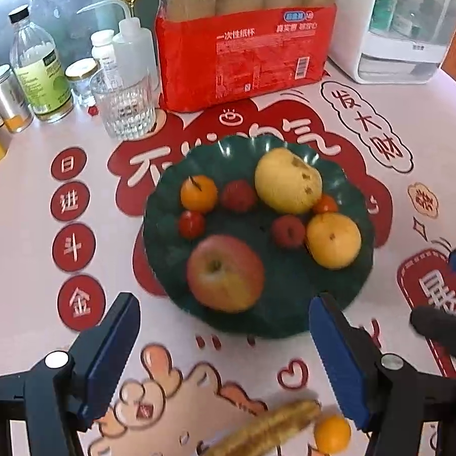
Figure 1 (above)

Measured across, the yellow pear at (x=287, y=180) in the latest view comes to 2.8 in.
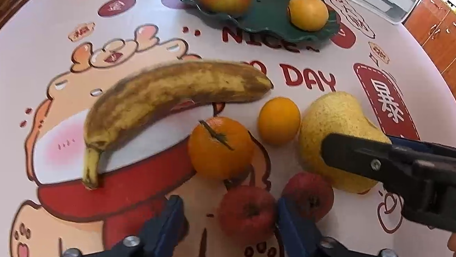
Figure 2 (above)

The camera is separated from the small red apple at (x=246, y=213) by 4.3 in.
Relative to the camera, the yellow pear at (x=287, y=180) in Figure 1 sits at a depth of 11.6 in.
